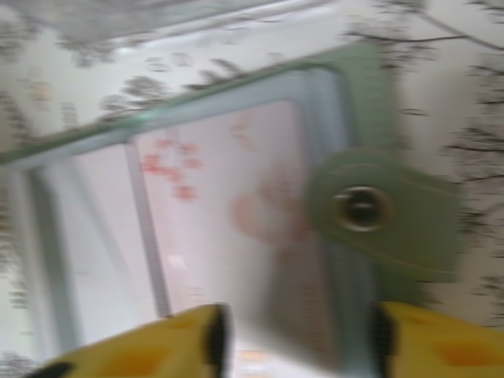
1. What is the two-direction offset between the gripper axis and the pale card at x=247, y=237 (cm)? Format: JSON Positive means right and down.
{"right_cm": -1.5, "down_cm": -1.4}
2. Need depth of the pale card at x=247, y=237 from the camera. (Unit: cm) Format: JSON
{"answer_cm": 10.2}
